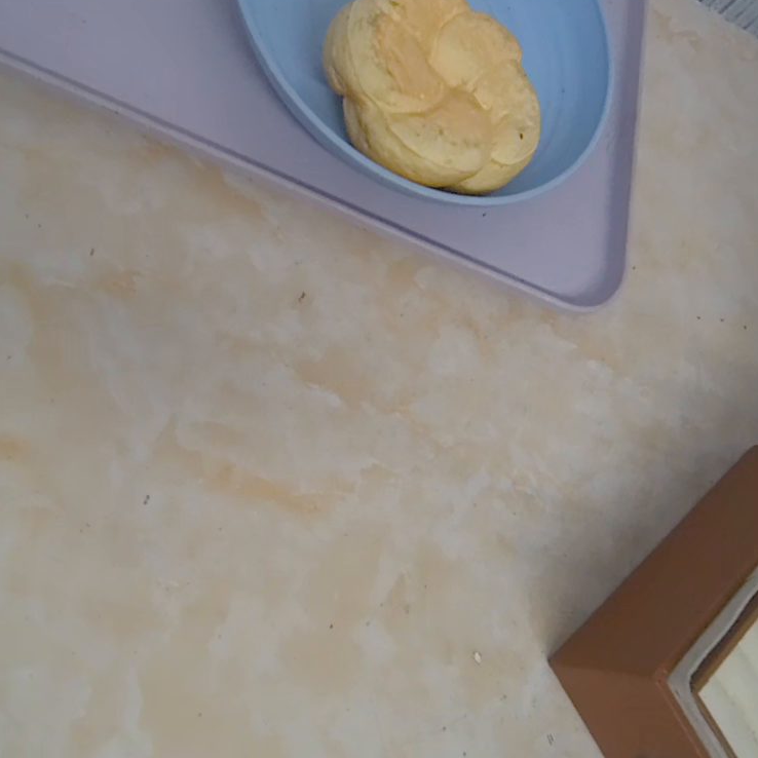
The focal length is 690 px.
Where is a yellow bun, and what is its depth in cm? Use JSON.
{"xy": [421, 62], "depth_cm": 28.4}
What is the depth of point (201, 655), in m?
0.246
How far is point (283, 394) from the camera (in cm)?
27.8
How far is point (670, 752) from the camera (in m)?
0.245
